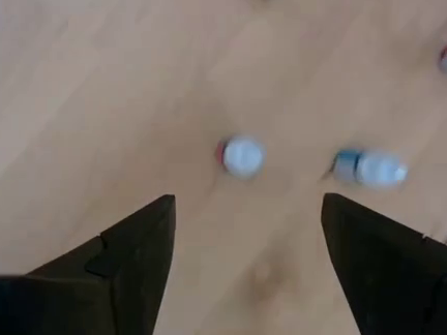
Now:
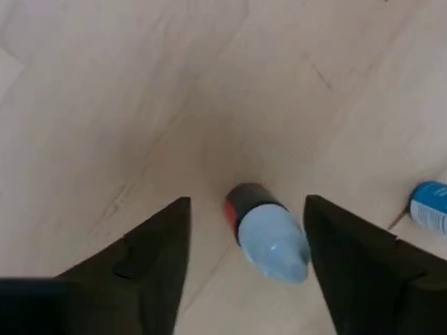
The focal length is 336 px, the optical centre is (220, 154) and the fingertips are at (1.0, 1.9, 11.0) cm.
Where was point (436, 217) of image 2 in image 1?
[347, 168]
